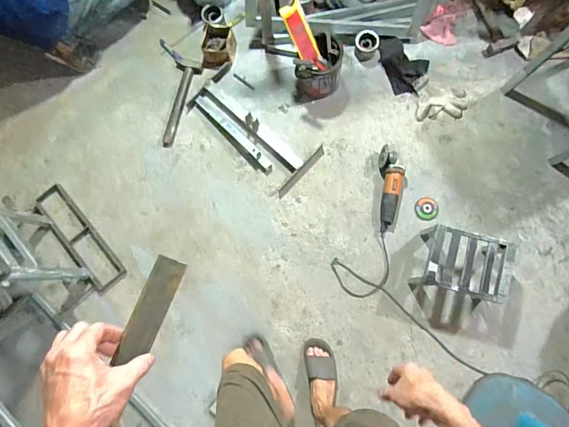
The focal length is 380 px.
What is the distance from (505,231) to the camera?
138.3 cm

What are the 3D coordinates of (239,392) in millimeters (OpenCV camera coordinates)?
(-85, 338, 713)

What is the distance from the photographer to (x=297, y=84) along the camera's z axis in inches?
58.96

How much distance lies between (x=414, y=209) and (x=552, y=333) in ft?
2.06

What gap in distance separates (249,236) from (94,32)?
99.7 centimetres

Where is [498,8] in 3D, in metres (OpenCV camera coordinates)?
(0.850, -0.815, 1.495)

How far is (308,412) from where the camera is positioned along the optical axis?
1308 millimetres

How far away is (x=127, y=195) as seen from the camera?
147.4cm

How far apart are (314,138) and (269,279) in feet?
1.88

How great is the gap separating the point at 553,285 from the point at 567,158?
1.524 feet

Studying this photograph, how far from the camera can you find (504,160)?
1414 mm

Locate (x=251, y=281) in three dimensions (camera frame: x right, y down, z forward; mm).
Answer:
(-123, 251, 1398)

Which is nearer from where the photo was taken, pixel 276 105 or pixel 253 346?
pixel 253 346

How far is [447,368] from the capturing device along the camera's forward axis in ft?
4.22

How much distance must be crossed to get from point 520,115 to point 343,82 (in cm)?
67.9

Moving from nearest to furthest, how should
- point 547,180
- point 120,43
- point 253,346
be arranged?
point 253,346 < point 547,180 < point 120,43

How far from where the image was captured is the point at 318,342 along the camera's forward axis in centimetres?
133.7

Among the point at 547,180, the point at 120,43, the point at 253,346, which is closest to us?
the point at 253,346

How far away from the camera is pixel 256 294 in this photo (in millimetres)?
1390

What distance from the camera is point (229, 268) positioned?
1.41m

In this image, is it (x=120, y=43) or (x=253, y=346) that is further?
(x=120, y=43)

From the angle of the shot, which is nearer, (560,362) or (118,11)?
(560,362)

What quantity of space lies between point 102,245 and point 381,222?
1060 mm
